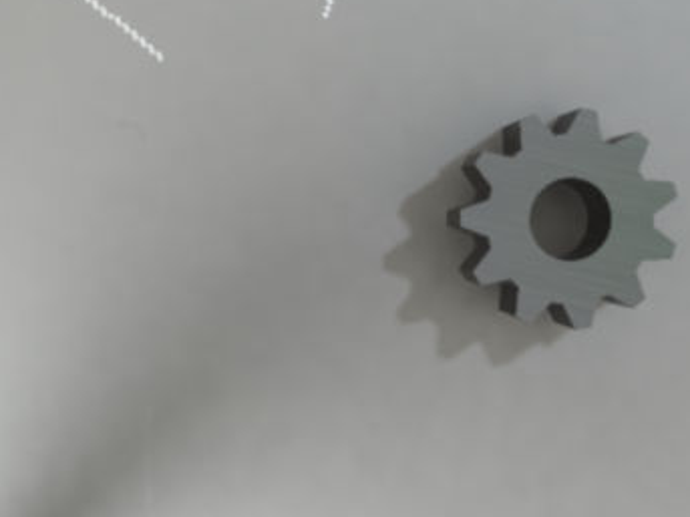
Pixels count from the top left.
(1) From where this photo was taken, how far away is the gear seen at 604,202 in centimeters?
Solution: around 14.7 cm
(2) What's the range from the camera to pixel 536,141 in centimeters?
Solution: around 14.5 cm
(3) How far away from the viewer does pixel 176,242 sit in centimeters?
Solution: around 15.3 cm
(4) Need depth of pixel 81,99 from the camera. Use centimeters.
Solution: around 15.2 cm
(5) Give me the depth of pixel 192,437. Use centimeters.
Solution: around 15.4 cm
